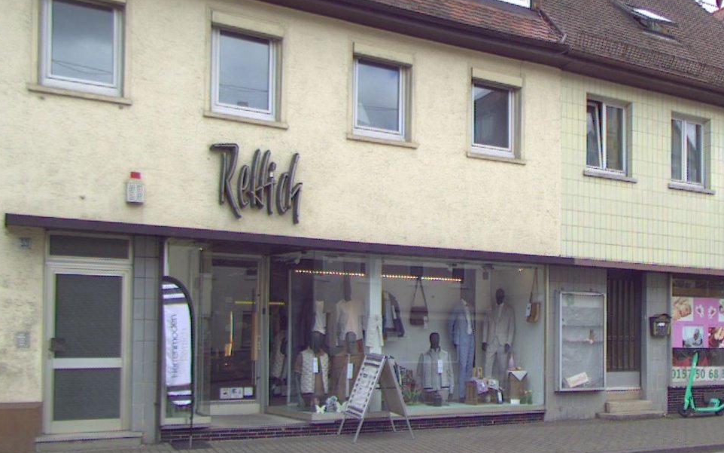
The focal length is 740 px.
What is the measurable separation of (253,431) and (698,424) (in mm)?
6514

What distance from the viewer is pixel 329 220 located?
10.7 m

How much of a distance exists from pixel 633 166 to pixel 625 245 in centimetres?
138

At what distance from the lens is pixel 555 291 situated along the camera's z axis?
12.0m

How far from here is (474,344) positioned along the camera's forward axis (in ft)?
42.6

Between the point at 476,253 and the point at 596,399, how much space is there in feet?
10.7

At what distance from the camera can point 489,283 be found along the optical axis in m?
13.3

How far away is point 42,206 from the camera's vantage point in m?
8.79

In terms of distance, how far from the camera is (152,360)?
31.1 ft

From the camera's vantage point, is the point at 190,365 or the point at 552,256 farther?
the point at 552,256

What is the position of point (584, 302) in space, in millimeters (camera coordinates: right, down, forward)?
(3797, 1222, 12306)

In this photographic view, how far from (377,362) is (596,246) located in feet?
15.5

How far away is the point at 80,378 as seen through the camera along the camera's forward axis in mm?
9274

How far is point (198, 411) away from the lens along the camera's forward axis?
9.58 metres

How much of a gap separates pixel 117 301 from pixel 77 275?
0.53m

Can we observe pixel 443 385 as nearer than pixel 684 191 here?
Yes

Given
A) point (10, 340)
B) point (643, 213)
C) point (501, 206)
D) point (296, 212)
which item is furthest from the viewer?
point (643, 213)

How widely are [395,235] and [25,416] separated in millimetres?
5059

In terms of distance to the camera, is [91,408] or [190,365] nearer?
[91,408]

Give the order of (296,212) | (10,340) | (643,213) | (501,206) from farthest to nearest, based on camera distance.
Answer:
(643,213)
(501,206)
(296,212)
(10,340)

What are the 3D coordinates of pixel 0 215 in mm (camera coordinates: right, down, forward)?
(-4139, -90, 9039)

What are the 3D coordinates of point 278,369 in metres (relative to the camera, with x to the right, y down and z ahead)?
(-1.33, 2.20, 11.85)

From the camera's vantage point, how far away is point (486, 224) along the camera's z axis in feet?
38.3
